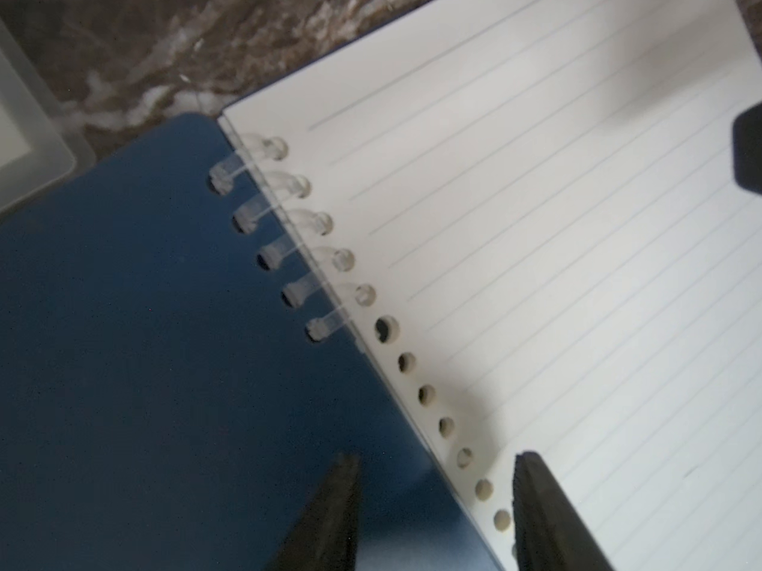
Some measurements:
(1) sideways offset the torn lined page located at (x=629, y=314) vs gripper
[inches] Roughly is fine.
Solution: My estimate is 2 in right.
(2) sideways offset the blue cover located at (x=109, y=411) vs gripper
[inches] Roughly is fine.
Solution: My estimate is 3 in left.
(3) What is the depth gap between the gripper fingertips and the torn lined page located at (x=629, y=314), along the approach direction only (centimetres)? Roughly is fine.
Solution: 4 cm in the pointing direction.
